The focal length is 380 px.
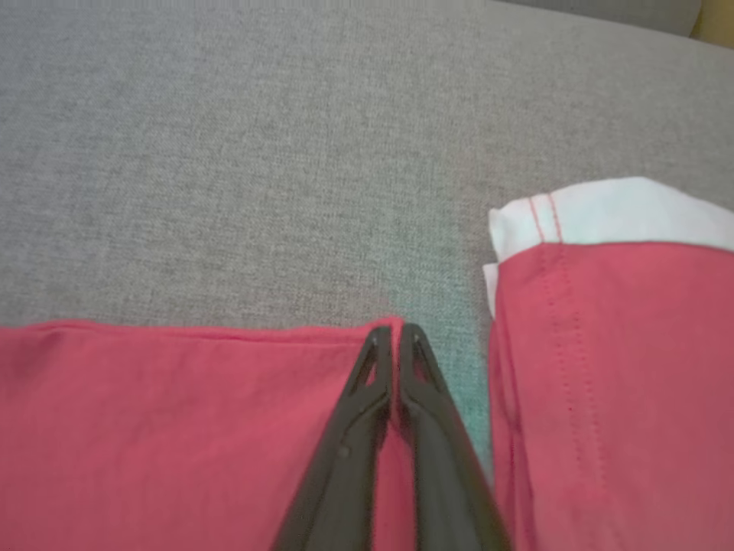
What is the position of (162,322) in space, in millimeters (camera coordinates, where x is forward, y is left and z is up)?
(108, 57, -13)

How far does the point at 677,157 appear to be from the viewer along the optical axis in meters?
0.14

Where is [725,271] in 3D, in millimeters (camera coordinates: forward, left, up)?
(81, -84, 1)

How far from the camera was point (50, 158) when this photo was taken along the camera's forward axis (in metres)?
0.13

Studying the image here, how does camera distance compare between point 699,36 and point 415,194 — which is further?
point 699,36

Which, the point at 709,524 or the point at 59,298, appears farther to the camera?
the point at 59,298

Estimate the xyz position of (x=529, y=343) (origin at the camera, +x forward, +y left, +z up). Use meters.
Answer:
(0.091, -0.041, -0.017)

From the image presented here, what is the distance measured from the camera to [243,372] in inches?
3.95

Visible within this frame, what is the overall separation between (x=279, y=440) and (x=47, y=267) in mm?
86

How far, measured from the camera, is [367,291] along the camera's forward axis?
0.370 ft

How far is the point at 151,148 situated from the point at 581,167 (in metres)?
0.15

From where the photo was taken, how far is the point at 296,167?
0.13m

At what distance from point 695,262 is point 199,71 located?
0.17 metres

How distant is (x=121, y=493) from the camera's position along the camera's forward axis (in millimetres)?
87

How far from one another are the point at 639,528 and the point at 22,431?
14.4cm

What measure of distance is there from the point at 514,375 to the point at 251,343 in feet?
0.23

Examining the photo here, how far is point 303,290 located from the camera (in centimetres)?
11.2

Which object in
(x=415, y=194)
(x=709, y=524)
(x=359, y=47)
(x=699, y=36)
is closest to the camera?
(x=709, y=524)

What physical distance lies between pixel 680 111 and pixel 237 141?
179 mm

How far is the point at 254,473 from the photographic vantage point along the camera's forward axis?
0.297 feet

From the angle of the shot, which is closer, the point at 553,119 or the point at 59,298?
the point at 59,298

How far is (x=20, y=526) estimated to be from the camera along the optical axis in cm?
8.4

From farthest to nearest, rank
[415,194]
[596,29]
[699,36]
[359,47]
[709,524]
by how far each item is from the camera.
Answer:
1. [699,36]
2. [596,29]
3. [359,47]
4. [415,194]
5. [709,524]
